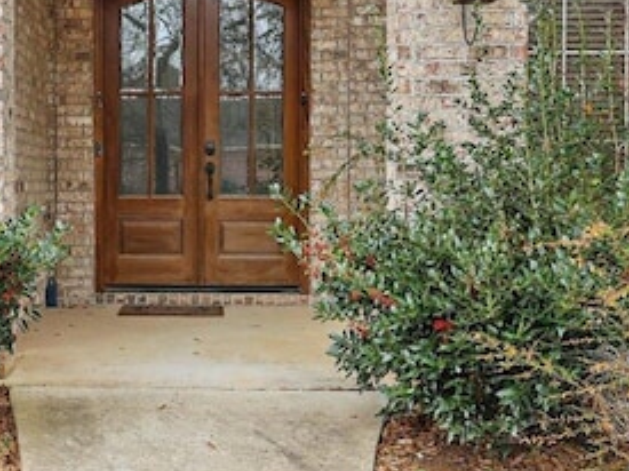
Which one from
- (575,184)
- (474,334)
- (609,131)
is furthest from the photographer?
(609,131)

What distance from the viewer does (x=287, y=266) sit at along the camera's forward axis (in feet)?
22.7

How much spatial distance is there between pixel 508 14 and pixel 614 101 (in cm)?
76

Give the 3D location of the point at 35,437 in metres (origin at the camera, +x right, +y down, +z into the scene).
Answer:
(-1.16, 0.85, 3.72)

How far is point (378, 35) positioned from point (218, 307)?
2205mm

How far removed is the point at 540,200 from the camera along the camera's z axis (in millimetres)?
4082

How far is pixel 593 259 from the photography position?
12.4 ft

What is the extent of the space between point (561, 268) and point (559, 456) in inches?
34.5

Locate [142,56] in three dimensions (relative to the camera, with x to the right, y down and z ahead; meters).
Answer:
(-1.28, -1.35, 6.73)

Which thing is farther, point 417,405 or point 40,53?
point 40,53

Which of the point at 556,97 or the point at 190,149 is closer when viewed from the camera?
the point at 556,97

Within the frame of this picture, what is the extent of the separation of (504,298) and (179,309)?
3.28 m

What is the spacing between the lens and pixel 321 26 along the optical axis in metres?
6.67

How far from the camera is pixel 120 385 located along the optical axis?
4.39 metres

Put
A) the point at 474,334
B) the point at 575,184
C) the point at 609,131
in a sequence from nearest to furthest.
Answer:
1. the point at 474,334
2. the point at 575,184
3. the point at 609,131

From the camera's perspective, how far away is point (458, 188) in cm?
420

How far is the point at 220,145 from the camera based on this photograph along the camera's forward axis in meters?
6.82

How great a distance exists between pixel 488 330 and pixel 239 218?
346 cm

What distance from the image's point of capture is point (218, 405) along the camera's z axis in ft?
13.9

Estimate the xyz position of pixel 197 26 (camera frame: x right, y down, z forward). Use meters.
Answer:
(-0.86, -1.55, 6.71)

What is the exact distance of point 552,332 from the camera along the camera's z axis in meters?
3.68

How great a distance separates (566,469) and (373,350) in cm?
90

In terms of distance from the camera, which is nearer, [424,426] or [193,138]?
[424,426]
